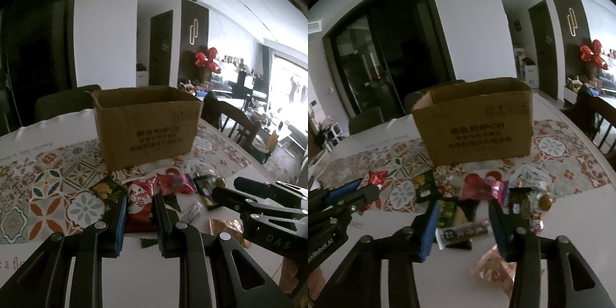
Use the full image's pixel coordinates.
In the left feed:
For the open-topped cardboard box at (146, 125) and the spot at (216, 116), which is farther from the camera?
the spot at (216, 116)
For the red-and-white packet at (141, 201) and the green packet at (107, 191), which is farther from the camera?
the green packet
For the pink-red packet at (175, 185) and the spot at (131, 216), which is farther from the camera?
the pink-red packet at (175, 185)
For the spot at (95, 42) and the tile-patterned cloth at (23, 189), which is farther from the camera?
the spot at (95, 42)
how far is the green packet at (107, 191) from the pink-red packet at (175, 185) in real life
13 centimetres
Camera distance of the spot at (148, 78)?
336 centimetres
